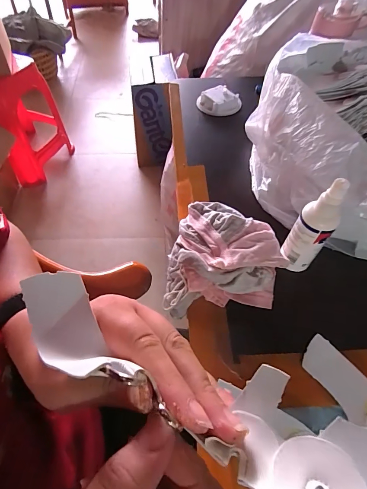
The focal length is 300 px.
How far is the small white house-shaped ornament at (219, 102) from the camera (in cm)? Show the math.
Opposite edges: (196, 102), (241, 102)
True size ≈ 8.7 cm
Apparent size = 241 − 196 = 45 px
Distance from the camera = focal length × true size / apparent size = 300 × 8.7 / 45 = 58.0 cm
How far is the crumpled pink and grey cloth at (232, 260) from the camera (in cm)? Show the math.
Opposite edges: (168, 261), (287, 261)
True size ≈ 14.1 cm
Apparent size = 287 − 168 = 119 px
Distance from the camera = focal length × true size / apparent size = 300 × 14.1 / 119 = 35.5 cm
